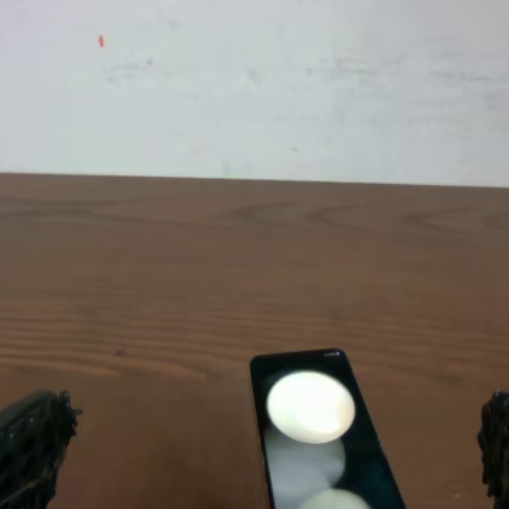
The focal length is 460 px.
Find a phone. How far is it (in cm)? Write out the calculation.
Location: (325, 460)
Edges: (261, 442), (373, 425)
Size in the image = √((373 − 261)² + (442 − 425)²) = 113 px
Actual size ≈ 7.0 cm
Depth = focal length × actual size / size in the image = 460 × 7.0 / 113 = 28.5 cm
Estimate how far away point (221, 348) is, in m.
0.344
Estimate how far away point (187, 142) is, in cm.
59.2
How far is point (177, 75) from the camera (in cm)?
55.2
